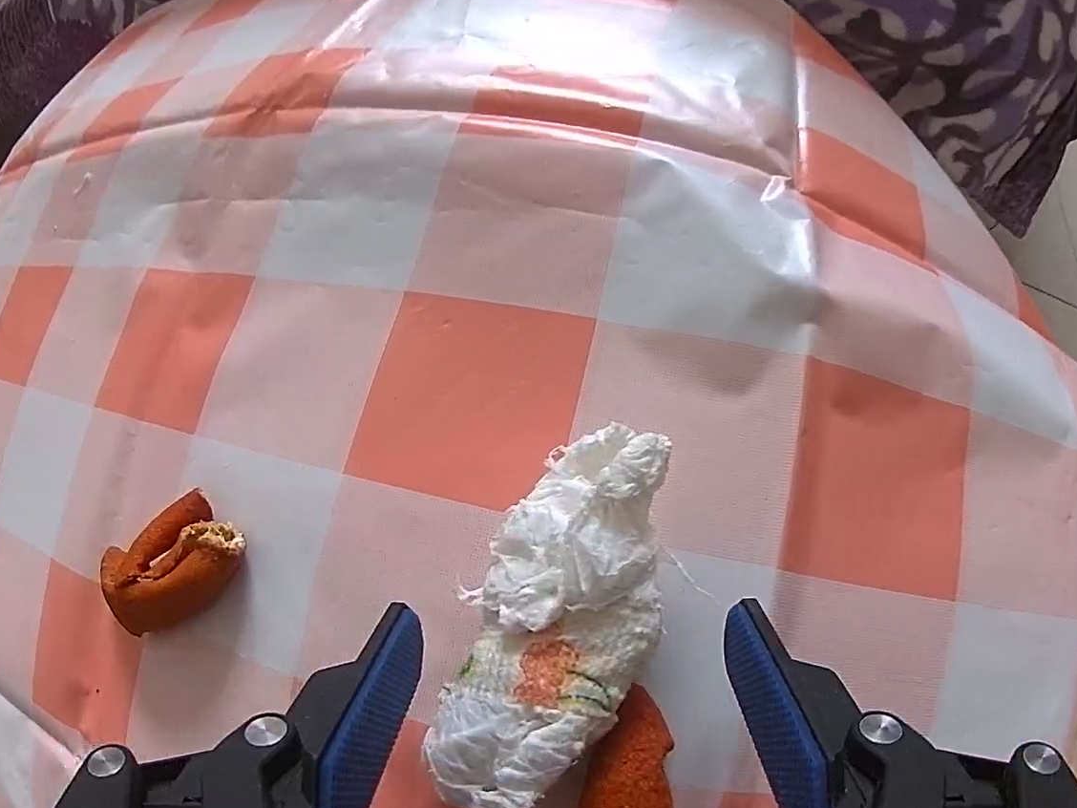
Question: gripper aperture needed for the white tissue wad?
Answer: 0.037 m

